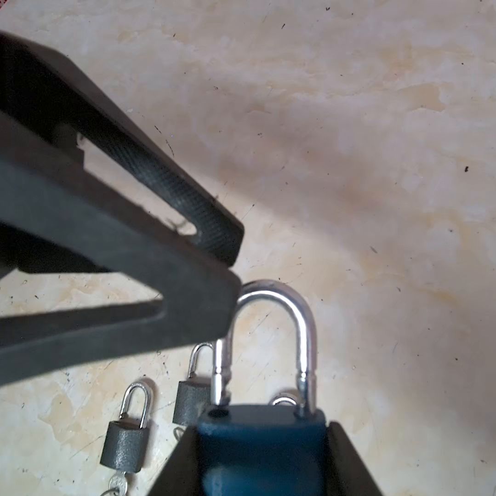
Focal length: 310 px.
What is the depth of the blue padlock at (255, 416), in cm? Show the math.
Actual size ≈ 3.4 cm
Edges: (201, 416), (324, 416)
Apparent size = 324 − 201 = 123 px
Distance from the camera = focal length × actual size ÷ apparent size = 310 × 3.4 ÷ 123 = 8.6 cm
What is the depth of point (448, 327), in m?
0.22
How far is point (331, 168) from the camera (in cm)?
27.1
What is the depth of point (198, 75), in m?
0.34
